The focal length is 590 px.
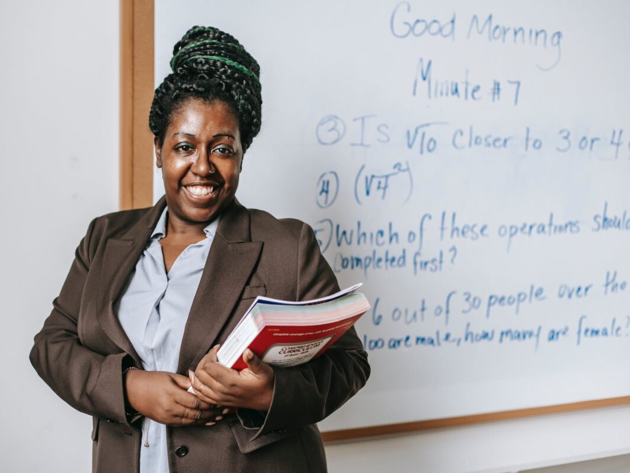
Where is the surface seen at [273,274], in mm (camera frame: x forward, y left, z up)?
(975, 69, -63)

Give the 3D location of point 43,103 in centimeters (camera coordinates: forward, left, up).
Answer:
(129, 60, 29)

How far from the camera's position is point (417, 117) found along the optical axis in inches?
63.1

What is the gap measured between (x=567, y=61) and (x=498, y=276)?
671mm

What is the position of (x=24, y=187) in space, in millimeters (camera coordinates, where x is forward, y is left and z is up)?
(1297, 644, 109)

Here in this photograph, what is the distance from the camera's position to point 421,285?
1.65 m

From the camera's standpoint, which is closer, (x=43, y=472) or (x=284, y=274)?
(x=284, y=274)

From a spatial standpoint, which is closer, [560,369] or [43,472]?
[43,472]

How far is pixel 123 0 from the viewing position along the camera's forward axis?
1.29 m

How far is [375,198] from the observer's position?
5.17ft

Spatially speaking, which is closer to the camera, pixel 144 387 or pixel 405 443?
pixel 144 387

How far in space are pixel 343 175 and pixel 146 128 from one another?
508 mm

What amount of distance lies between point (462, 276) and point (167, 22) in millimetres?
1025

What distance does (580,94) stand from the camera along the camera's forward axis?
179 centimetres

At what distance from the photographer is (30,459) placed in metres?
1.35

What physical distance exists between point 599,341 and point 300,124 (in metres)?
1.18

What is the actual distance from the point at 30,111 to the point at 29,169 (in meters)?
0.13

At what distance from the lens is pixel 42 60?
4.21ft

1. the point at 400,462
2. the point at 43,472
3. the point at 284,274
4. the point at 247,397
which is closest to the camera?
the point at 247,397

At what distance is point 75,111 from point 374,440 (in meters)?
1.14

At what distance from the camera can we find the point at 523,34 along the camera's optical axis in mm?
1707

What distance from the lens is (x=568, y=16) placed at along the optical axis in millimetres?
1761

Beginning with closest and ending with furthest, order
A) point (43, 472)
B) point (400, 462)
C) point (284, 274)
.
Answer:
point (284, 274), point (43, 472), point (400, 462)
